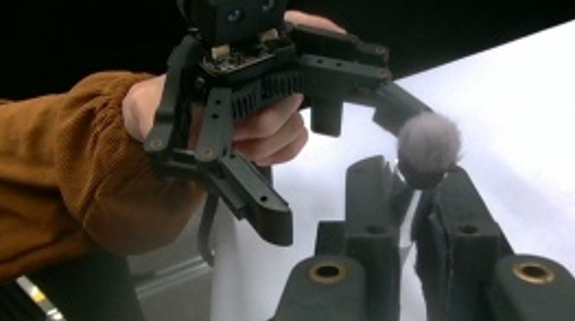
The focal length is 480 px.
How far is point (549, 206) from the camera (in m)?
0.316
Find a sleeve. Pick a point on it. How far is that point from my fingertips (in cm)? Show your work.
Where the fingertips would meet: pixel (397, 194), depth ≈ 11.2 cm
Sleeve: pixel (31, 186), depth ≈ 34.2 cm
Ahead = object depth − fingertip depth = 34.2 − 11.2 = 23.0 cm
Right of the fingertips ≈ -24.7 cm
Down from the fingertips ≈ 0.8 cm
Total distance = √(ahead² + right² + down²) = √(23.0² + (-24.7)² + 0.8²) = 33.8 cm
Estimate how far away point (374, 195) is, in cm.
8.6
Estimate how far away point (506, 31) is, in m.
1.033
